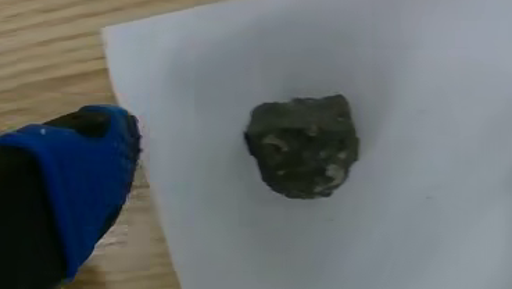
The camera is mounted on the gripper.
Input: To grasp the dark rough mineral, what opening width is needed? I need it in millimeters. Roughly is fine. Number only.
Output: 23
